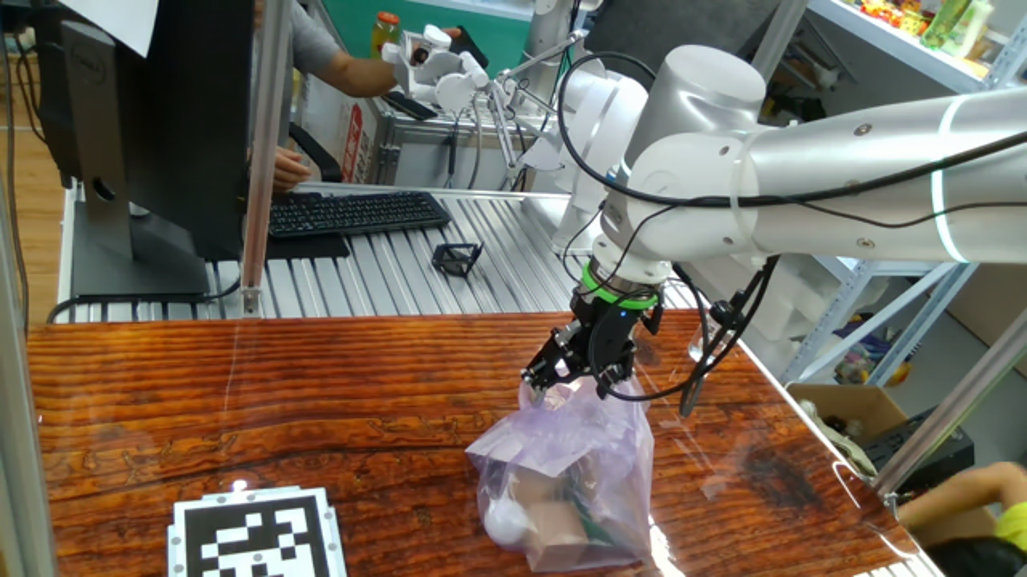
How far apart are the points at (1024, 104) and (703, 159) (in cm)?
19.3
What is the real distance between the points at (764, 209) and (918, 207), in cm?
9.8
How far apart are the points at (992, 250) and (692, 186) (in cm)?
19.2
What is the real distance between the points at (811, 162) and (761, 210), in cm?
4.6
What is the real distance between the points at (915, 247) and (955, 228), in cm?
3.1
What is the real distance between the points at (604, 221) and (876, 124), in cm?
34.4
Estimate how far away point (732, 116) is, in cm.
60.1
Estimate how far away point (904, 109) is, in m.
0.436
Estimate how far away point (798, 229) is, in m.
0.480
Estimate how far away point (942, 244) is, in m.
0.418
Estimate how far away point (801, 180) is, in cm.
46.6
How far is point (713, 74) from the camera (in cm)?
62.8
